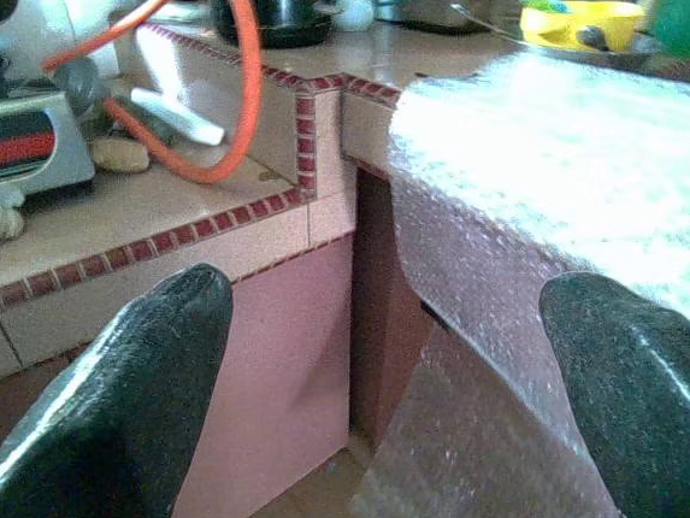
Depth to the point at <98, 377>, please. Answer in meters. 0.062 metres
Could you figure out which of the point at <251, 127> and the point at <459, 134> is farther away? the point at <251, 127>
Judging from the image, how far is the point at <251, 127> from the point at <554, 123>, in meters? 0.251 metres
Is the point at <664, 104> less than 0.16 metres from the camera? no
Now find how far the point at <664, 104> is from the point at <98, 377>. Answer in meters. 0.407 metres
